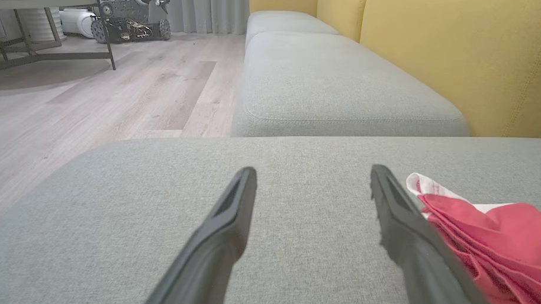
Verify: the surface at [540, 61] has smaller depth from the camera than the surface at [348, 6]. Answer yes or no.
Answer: Yes
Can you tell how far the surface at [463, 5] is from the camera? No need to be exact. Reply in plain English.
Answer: 71 centimetres from the camera.
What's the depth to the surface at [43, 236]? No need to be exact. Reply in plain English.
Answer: That's 29 centimetres.
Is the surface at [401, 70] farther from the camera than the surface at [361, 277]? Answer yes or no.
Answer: Yes
